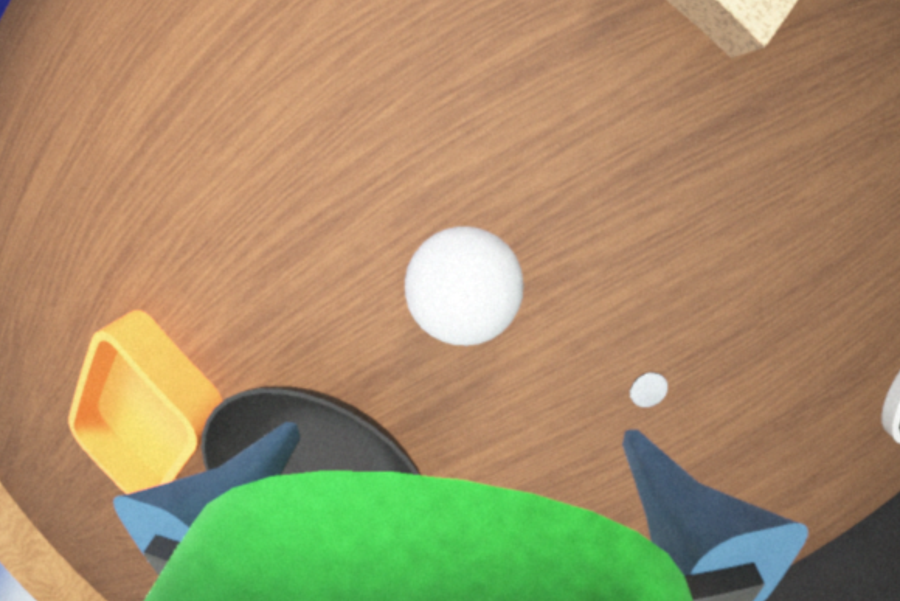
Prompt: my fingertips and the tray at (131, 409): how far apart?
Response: 14 in

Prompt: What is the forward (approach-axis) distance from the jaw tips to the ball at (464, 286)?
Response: 3 in

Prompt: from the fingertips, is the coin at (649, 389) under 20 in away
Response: Yes

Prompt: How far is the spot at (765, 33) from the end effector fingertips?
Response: 9 in

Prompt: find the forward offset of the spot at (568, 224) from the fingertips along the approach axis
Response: 6 in

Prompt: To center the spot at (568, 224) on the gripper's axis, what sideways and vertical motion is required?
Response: 2 in to the right, 1 in up

